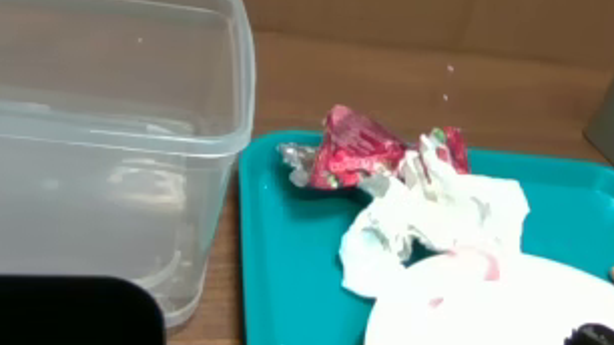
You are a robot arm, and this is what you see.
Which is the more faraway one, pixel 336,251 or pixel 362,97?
Pixel 362,97 sits farther back.
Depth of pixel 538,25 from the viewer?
Its depth is about 67.1 cm.
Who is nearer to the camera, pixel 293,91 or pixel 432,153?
pixel 432,153
